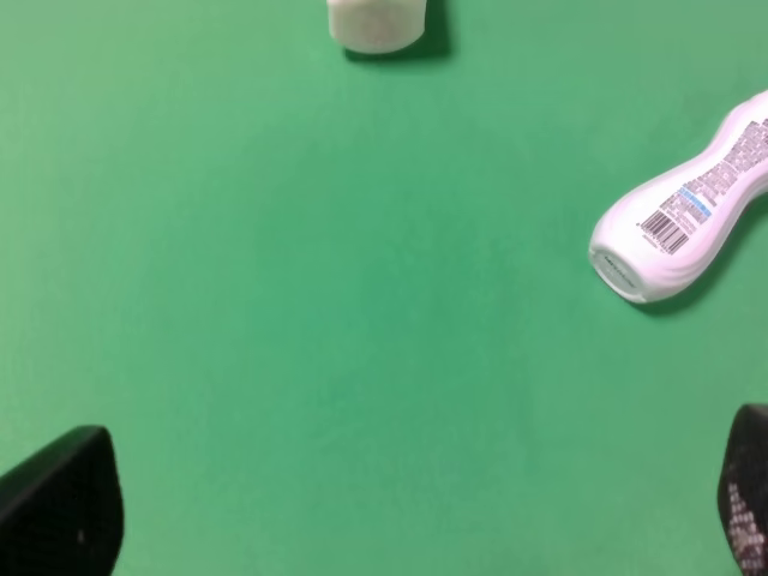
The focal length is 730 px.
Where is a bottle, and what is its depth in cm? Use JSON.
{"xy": [369, 27], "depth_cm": 35.6}
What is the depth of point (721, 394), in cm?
33.3
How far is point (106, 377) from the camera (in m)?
0.337
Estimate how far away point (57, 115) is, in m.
0.381
